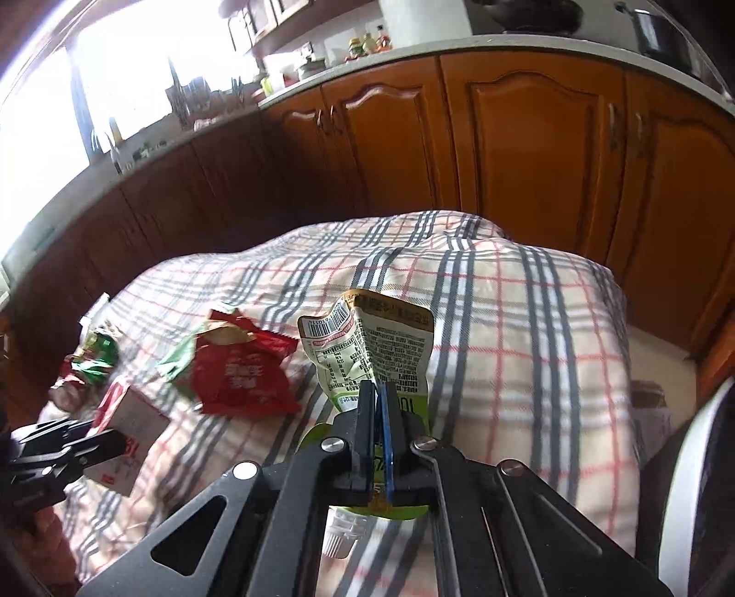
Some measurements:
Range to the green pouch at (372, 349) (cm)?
Maybe 13.2 cm.
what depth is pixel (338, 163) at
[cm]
Somewhere near 97.3 cm.
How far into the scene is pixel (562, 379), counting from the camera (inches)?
About 5.8 in from the camera.
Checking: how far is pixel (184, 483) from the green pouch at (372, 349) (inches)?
It's about 7.2 in.
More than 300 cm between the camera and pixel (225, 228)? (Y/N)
N
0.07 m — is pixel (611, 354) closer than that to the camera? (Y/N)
N
